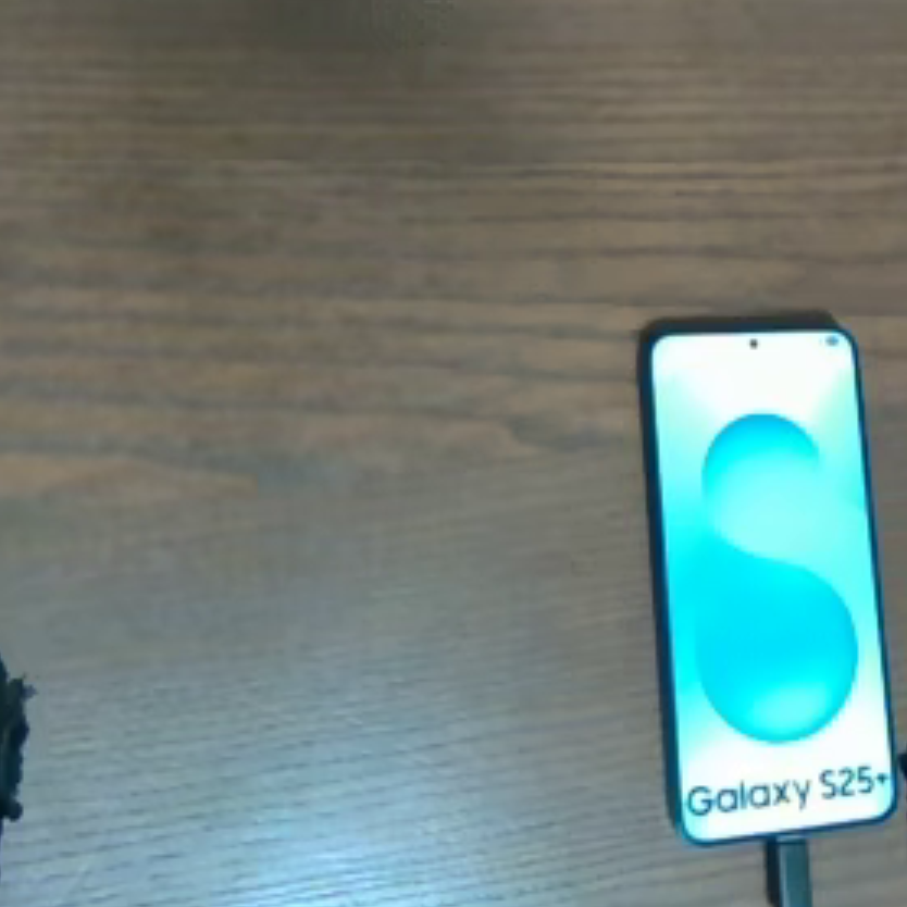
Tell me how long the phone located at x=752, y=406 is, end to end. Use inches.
6.2in
